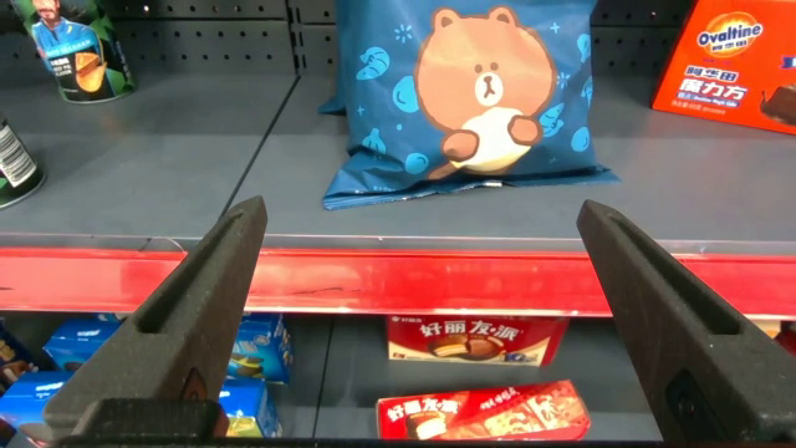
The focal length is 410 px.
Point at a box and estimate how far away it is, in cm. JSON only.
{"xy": [513, 341], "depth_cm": 60.8}
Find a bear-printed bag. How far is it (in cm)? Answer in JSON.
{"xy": [465, 81], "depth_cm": 26.0}
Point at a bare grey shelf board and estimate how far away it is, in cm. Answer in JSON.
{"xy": [705, 187], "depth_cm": 30.1}
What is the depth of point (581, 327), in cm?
66.6
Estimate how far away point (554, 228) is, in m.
0.270
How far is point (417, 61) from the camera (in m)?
0.255
